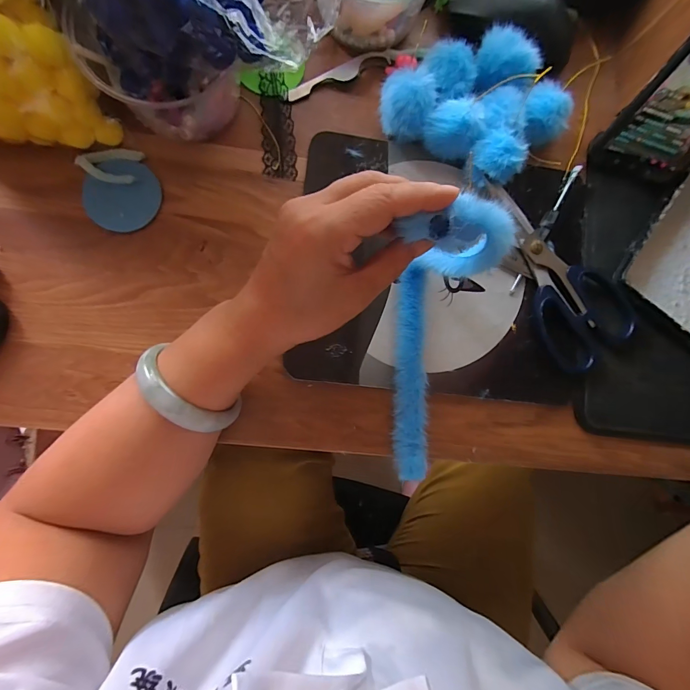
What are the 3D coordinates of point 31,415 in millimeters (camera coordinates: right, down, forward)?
(-235, 53, 271)

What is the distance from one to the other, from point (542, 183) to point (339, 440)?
11.10 inches

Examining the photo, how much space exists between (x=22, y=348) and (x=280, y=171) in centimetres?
24.0

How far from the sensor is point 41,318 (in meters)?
0.271

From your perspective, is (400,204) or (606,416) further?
(606,416)

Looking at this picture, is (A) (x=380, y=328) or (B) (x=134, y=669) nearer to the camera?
(B) (x=134, y=669)

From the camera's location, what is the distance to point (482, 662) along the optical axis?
22.3cm

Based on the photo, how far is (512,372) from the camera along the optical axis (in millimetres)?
303

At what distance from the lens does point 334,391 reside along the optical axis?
0.949ft

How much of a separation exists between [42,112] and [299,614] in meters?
0.383

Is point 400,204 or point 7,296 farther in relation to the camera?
point 7,296

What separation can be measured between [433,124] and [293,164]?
0.117 meters

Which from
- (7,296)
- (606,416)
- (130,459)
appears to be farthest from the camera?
(606,416)

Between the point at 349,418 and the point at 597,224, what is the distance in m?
0.276

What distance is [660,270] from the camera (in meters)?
0.324

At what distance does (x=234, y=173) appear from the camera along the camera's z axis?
29.7 cm

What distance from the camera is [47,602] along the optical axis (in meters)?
0.186

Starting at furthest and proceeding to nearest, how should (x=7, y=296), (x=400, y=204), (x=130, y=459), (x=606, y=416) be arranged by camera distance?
(x=606, y=416)
(x=7, y=296)
(x=130, y=459)
(x=400, y=204)

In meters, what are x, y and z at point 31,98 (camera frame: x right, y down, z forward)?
(-0.204, -0.160, 0.235)

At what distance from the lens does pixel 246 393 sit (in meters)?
0.276

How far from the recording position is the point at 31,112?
0.243 m

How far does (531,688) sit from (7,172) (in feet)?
1.643

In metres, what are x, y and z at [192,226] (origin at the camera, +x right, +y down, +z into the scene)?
(-0.122, -0.095, 0.290)
